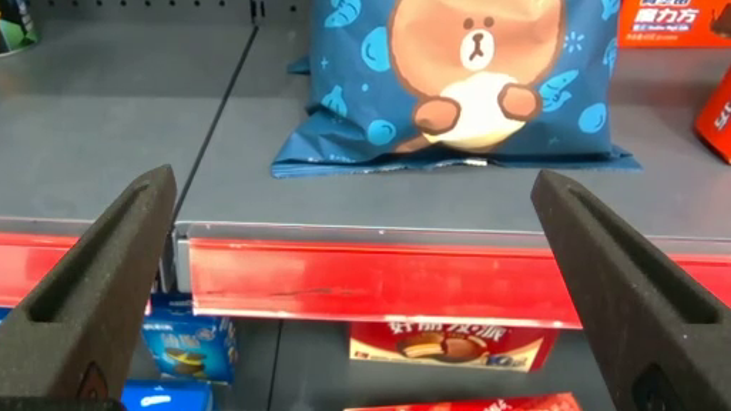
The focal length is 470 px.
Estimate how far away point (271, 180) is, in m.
0.261
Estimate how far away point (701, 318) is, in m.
0.078
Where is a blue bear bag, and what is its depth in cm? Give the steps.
Pixel: (469, 56)
Edges: (309, 58), (616, 58)
Span in the image = 616 - 309 = 307 px
Real span ≈ 16.0 cm
Depth = focal length · real span / span in the image = 470 · 16.0 / 307 = 24.5 cm
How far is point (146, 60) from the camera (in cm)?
39.5
